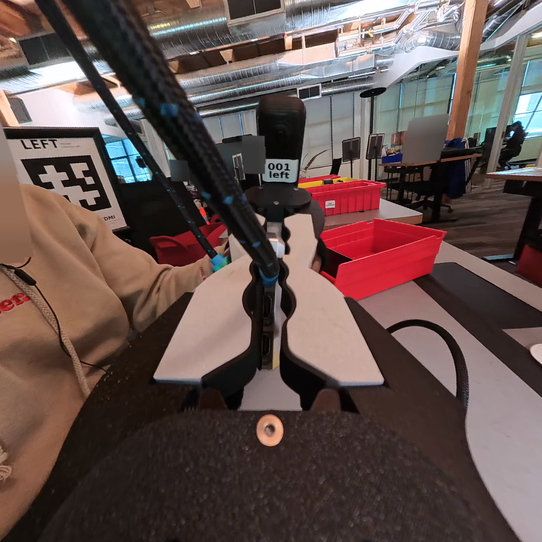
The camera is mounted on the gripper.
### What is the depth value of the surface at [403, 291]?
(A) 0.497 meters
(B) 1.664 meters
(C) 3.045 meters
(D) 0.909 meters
(A)

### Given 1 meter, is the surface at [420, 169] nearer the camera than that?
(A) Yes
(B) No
(B)

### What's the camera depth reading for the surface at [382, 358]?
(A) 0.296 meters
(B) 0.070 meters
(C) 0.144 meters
(B)

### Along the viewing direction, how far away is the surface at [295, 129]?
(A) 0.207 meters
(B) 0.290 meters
(A)

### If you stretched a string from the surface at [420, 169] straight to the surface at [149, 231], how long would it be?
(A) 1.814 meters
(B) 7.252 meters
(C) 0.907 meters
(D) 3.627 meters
(D)

